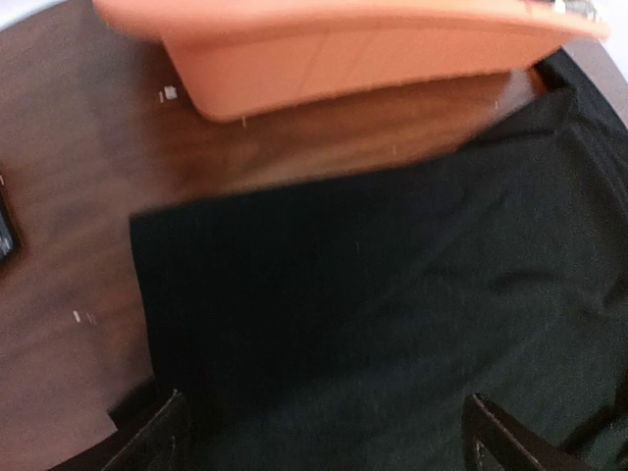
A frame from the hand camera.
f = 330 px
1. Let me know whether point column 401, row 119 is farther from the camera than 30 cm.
No
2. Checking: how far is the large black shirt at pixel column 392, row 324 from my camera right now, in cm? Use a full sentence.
From the lens, the large black shirt at pixel column 392, row 324 is about 16.6 cm away.
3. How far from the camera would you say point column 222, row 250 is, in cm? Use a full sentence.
Relative to the camera, point column 222, row 250 sits at a depth of 15.7 cm.
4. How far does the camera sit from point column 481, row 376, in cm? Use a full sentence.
The camera sees point column 481, row 376 at a depth of 17.0 cm.
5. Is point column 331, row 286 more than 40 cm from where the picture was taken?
No
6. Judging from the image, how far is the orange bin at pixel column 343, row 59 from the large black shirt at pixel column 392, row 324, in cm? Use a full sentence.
A string stretched from the orange bin at pixel column 343, row 59 to the large black shirt at pixel column 392, row 324 would measure 13.8 cm.
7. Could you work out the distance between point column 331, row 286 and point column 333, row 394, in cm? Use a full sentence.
The 3D distance between point column 331, row 286 and point column 333, row 394 comes to 5.5 cm.
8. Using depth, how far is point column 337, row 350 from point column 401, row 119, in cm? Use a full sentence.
Between point column 337, row 350 and point column 401, row 119, the distance is 15.3 cm.
